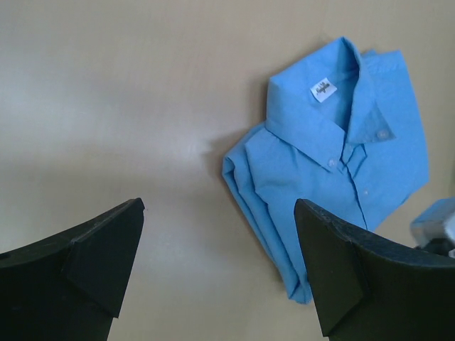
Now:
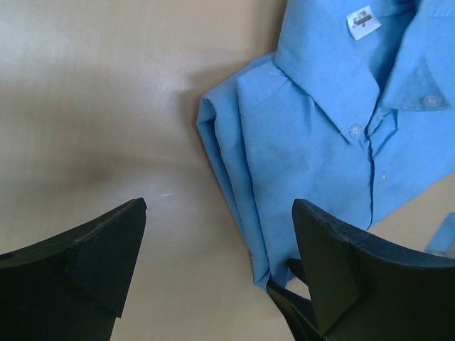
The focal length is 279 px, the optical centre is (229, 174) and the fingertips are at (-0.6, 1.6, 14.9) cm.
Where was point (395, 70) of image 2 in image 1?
[353, 116]
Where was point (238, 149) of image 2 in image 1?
[249, 185]
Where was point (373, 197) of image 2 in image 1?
[362, 210]
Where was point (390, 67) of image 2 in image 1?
[349, 115]
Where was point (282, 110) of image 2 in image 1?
[276, 157]
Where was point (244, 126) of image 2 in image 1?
[252, 170]
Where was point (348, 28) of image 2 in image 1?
[313, 95]
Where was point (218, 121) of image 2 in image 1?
[236, 170]
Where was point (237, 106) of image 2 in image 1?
[246, 159]
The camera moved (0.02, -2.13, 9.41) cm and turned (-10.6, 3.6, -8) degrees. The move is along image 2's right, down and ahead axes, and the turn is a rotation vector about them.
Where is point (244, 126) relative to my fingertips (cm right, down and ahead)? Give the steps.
In image 1: (252, 170)
Lens distortion: small
Corrected for the turn = (252, 170) rotated by (10.6, -3.6, 8) degrees = (239, 120)
Disparity in y = 120 - 126 = -6 px, too small to triangulate
Estimated depth ≈ 17.4 cm
Right of the camera = (x - centre x) * depth / focal length = (244 - 229) * 17.4 / 279 = 0.9 cm
Down from the camera = (y - centre y) * depth / focal length = (126 - 174) * 17.4 / 279 = -3.0 cm
From the fingertips = (right, down, depth) - fingertips = (0.9, -3.0, 17.4) - (-0.6, 1.6, 14.9) = (1.5, -4.6, 2.5) cm
Between the fingers? no
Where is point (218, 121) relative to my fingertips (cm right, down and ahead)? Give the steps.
In image 1: (236, 170)
Lens distortion: small
Corrected for the turn = (236, 170) rotated by (10.6, -3.6, 8) degrees = (223, 118)
Disparity in x = 223 - 218 = 5 px, too small to triangulate
Estimated depth ≈ 16.8 cm
Right of the camera = (x - centre x) * depth / focal length = (218 - 229) * 16.8 / 279 = -0.7 cm
Down from the camera = (y - centre y) * depth / focal length = (121 - 174) * 16.8 / 279 = -3.2 cm
From the fingertips = (right, down, depth) - fingertips = (-0.7, -3.2, 16.8) - (-0.6, 1.6, 14.9) = (-0.1, -4.8, 1.9) cm
Between the fingers? no
